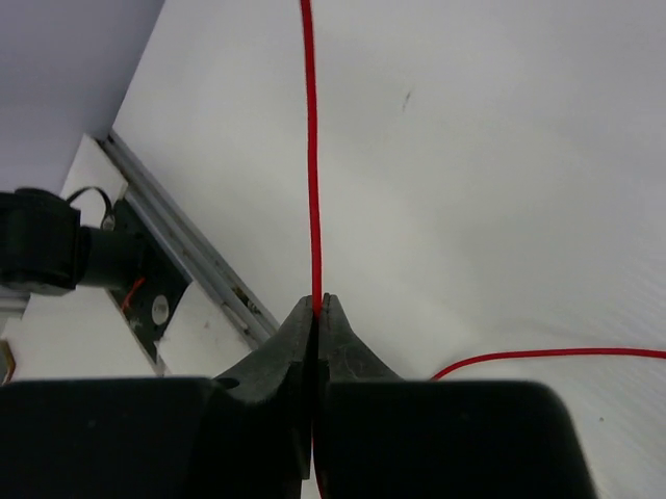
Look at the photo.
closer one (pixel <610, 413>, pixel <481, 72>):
pixel <610, 413>
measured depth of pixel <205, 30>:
45.0 cm
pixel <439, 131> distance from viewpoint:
25.4 cm
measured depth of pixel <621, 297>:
18.5 cm
